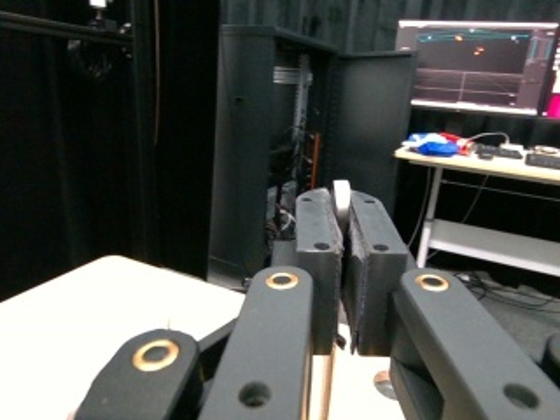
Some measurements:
Q1. What's the depth to the point at (525, 102)?
(1) 146 cm (2) 81 cm
A1. (1)

Q2. What's the depth to the point at (515, 322)?
(1) 257 cm (2) 405 cm (3) 164 cm
A2. (3)

Q3. What's the depth to the point at (128, 279)?
(1) 14 cm (2) 30 cm (3) 65 cm
A3. (3)

Q4. What's the depth to the point at (335, 130)?
(1) 198 cm (2) 407 cm
A4. (1)

Q5. What's the depth to the point at (272, 32)?
(1) 212 cm (2) 142 cm
A5. (2)

